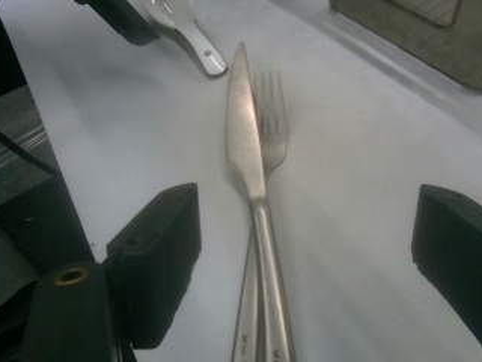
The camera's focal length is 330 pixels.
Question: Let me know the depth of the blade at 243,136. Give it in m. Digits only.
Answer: 0.195

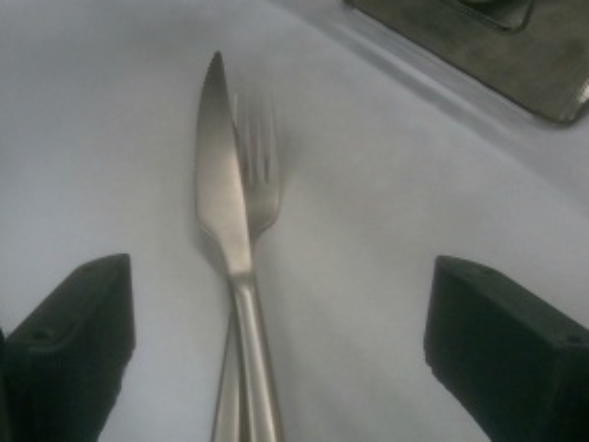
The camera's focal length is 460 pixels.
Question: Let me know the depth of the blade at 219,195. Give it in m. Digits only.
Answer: 0.189

